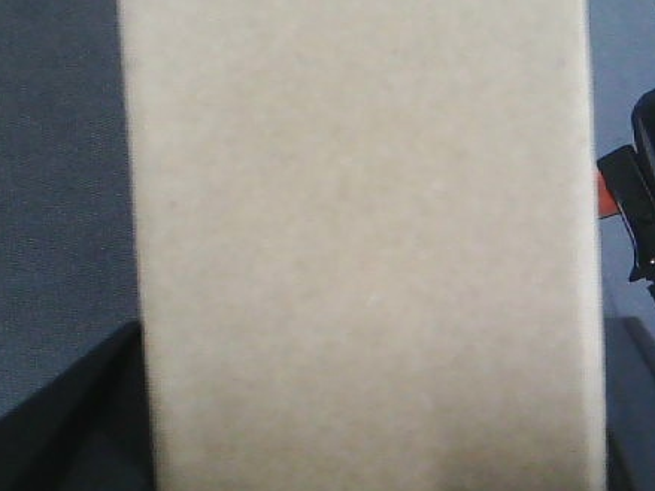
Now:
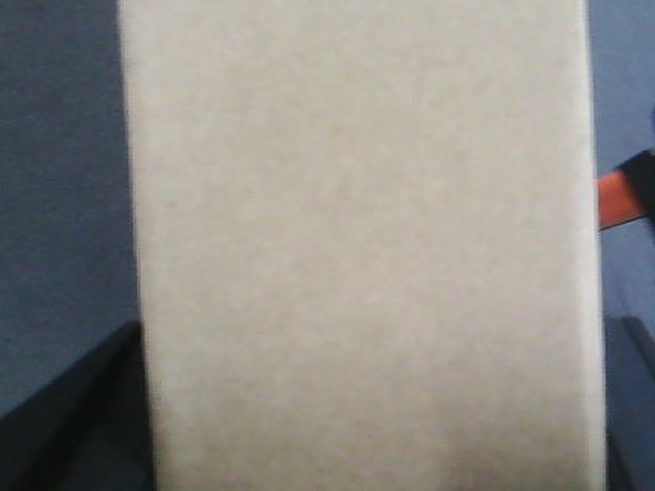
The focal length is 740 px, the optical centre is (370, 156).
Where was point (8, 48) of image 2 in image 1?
[0, 50]
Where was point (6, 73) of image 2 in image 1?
out of view
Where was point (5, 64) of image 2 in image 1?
out of view
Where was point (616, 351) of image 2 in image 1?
on the gripper
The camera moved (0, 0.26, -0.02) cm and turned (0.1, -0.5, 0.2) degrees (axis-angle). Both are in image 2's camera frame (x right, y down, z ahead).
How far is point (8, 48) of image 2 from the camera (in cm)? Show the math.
Match in image 1: (0, 50)
Lens distortion: small
Corrected for the turn = (0, 50) rotated by (-0.1, 0.5, -0.2) degrees = (8, 53)
Shift in y = 53 - 48 = 5 px, too small to triangulate
Depth ≈ 36.3 cm
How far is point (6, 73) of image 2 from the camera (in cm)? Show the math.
Match in image 1: out of view, so can't triangulate
Depth ≈ 35.9 cm
